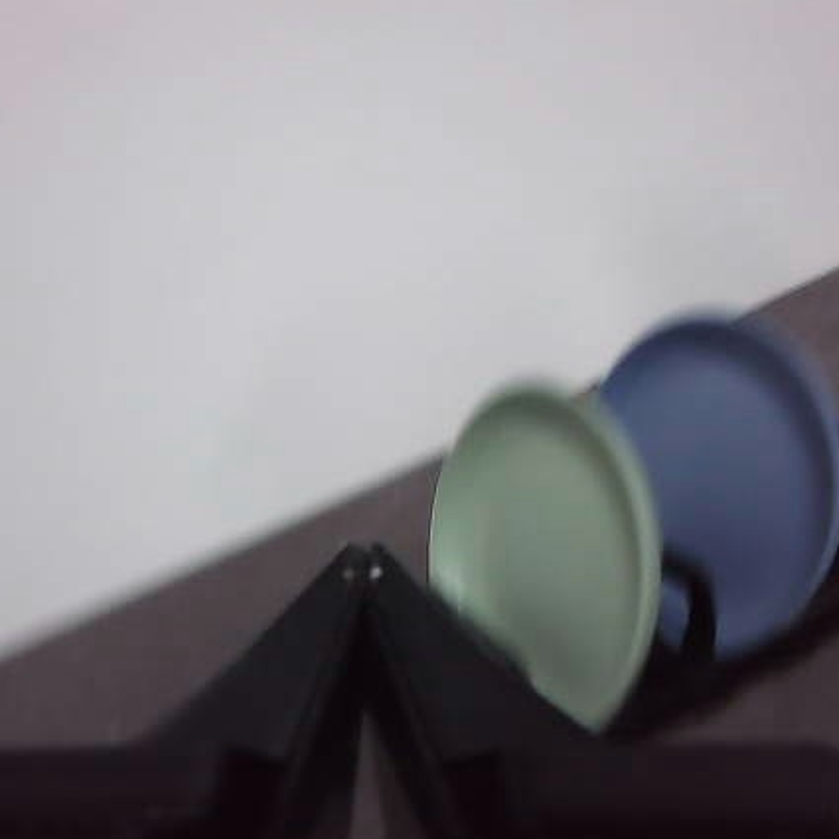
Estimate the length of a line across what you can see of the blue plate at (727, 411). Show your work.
Actual span: about 17.5 cm
Opposite edges: (683, 321), (806, 603)
Span in pixels = sqrt((806 - 683)^2 + (603 - 321)^2) = 308 px
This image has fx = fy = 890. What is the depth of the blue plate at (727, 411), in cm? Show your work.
Depth = focal length * actual span / span in pixels = 890 * 17.5 / 308 = 50.6 cm
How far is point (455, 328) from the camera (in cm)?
86.2
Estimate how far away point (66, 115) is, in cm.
68.8
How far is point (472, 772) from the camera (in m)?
0.07
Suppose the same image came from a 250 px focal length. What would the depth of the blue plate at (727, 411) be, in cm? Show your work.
Depth = focal length * actual span / span in pixels = 250 * 17.5 / 308 = 14.2 cm
